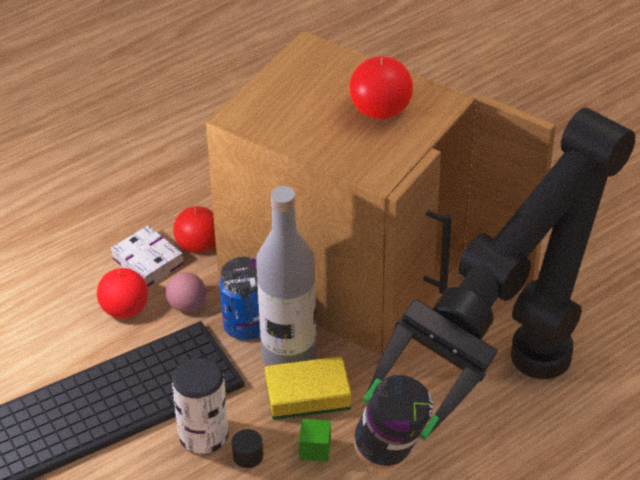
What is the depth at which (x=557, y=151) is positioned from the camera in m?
2.483

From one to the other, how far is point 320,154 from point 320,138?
0.103 feet

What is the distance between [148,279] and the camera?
2273mm

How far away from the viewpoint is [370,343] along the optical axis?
7.155 ft

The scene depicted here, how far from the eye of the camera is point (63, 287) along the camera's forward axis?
7.499 ft

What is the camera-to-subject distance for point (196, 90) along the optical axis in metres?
2.603

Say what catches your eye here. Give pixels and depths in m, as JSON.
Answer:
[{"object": "jar", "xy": [392, 421], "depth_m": 1.828}, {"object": "keyboard", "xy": [101, 404], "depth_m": 2.107}]

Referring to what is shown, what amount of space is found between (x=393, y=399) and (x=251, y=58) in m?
0.977

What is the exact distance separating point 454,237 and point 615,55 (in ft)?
1.814

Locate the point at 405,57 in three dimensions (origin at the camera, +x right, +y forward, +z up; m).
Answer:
(0.144, 2.658, 0.307)

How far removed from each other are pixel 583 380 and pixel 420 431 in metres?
0.382

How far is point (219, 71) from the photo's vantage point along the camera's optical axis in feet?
8.655

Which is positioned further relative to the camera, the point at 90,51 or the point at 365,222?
the point at 90,51

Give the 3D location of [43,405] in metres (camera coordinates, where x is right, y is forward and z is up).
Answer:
(-0.368, 2.107, -0.220)

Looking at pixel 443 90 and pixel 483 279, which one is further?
pixel 443 90

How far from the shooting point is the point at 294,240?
2017 millimetres

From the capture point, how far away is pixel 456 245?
2314mm

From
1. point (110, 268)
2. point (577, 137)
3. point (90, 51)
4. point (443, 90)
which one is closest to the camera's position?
point (577, 137)
